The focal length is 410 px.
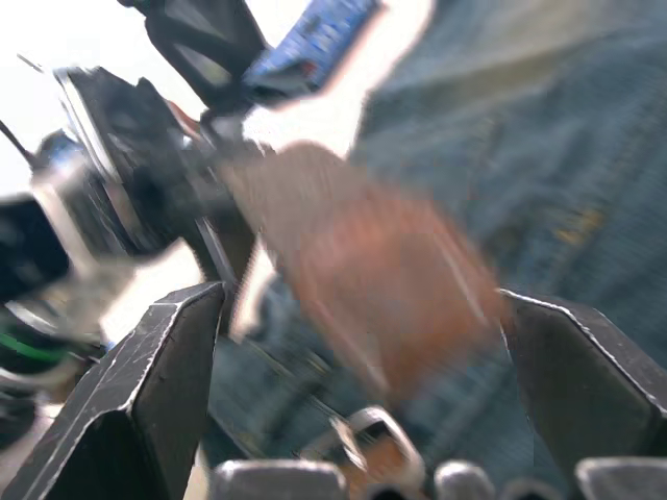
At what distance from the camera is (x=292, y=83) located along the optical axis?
0.631 meters

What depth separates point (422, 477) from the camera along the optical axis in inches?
6.14

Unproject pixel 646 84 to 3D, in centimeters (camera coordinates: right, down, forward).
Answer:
(15.1, -8.0, 19.5)

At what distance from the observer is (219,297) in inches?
4.02

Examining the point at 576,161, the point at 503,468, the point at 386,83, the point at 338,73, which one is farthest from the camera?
the point at 338,73

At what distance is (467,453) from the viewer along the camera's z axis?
15.4cm

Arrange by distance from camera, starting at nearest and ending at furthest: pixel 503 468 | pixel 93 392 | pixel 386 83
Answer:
pixel 93 392 < pixel 503 468 < pixel 386 83

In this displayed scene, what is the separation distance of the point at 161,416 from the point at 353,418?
0.143m

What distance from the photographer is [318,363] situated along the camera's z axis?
23.7cm

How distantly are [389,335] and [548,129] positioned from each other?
0.645 feet

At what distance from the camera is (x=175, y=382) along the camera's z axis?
2.82 inches

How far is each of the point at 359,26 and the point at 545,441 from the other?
2.016ft

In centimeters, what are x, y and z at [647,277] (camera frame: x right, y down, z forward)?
(12.0, 1.0, 15.5)

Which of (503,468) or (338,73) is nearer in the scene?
(503,468)

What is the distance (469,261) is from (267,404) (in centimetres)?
18.3

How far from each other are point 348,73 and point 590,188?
41.4 cm

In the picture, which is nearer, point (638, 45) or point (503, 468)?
point (503, 468)

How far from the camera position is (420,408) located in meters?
0.175

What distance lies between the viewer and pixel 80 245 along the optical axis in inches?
6.61

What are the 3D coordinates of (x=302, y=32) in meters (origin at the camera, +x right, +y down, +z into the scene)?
(-0.048, -0.345, 0.642)

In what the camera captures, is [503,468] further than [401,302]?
Yes

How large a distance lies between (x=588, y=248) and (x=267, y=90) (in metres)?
0.603

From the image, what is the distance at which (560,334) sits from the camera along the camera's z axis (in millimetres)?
78
